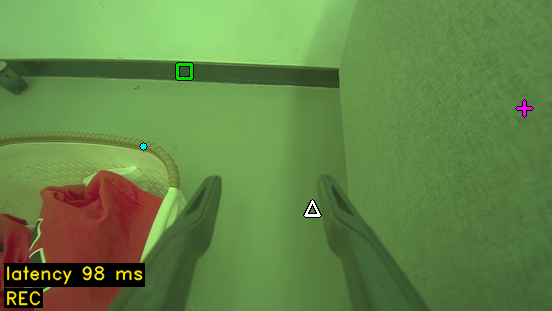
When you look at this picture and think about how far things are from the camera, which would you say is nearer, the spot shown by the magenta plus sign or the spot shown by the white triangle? spot shown by the magenta plus sign
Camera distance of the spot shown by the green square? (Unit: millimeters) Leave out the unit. 560
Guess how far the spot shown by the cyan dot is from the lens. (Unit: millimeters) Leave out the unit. 287
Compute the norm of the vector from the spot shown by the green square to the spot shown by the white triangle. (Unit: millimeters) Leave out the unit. 414
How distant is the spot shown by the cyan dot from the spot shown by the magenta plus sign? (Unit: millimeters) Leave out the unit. 318
